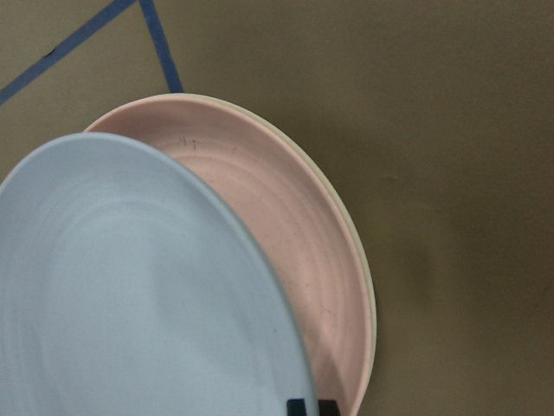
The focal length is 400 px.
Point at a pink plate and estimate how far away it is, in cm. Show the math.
Position in the image: (281, 195)
Edge pixels: (157, 96), (374, 347)
Span in the image = √((374 − 157)² + (347 − 96)²) = 332 px
Real span ≈ 16.9 cm
Depth = focal length × real span ÷ span in the image = 400 × 16.9 ÷ 332 = 20.4 cm
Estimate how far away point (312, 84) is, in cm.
21.3
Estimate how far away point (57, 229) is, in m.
0.21
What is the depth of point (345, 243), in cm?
18.8
